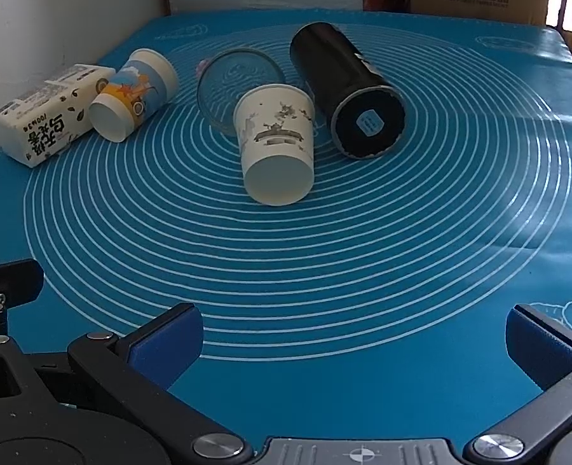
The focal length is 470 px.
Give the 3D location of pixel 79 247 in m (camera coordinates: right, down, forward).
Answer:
(-0.164, 0.013, 0.353)

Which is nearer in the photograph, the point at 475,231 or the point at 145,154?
the point at 475,231

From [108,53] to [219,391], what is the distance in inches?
23.85

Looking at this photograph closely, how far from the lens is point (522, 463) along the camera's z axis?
0.053m

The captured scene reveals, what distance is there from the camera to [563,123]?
0.409 m

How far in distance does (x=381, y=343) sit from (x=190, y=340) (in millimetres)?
160

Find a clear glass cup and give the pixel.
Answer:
[236,80]

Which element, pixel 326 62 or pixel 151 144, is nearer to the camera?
pixel 326 62

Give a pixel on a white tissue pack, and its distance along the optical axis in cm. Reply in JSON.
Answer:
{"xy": [49, 121], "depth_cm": 43.1}

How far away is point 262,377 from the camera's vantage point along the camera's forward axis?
25.8cm

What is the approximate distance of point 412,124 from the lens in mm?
426

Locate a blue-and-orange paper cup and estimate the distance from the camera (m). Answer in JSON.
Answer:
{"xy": [133, 96], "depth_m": 0.441}

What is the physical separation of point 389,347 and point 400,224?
103 mm

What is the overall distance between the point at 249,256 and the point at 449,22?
0.525 metres

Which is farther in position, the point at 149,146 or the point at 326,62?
the point at 149,146

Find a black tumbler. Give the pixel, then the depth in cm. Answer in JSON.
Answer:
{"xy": [349, 99], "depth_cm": 35.6}

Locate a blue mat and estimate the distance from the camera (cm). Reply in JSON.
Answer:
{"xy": [395, 261], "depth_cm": 30.7}

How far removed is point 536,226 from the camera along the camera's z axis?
1.023 ft

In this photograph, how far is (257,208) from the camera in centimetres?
36.2

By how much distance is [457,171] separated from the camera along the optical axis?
0.368 metres

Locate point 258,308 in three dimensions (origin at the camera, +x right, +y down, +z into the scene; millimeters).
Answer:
(-18, 47, 293)

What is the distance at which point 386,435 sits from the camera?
223 mm
